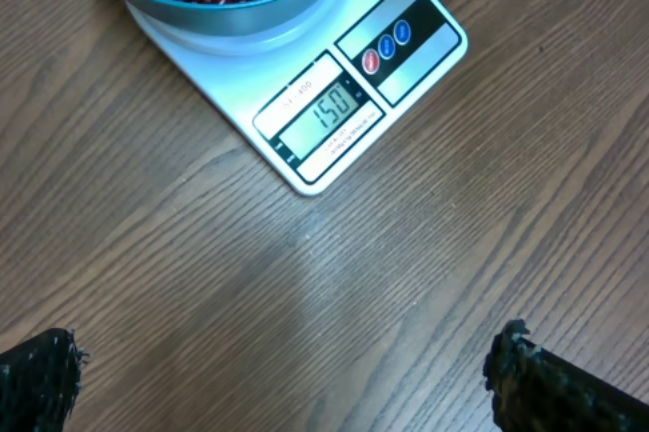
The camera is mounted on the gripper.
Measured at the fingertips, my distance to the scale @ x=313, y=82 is 20.4cm.
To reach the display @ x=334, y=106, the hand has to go right.
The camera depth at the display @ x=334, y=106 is 27.0cm.
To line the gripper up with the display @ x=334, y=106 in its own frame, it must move 0.6cm up.
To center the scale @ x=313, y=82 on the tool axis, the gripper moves 1.2cm right and 2.0cm up.
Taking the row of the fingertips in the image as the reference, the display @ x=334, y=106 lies above it.
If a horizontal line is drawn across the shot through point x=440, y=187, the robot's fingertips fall below it.
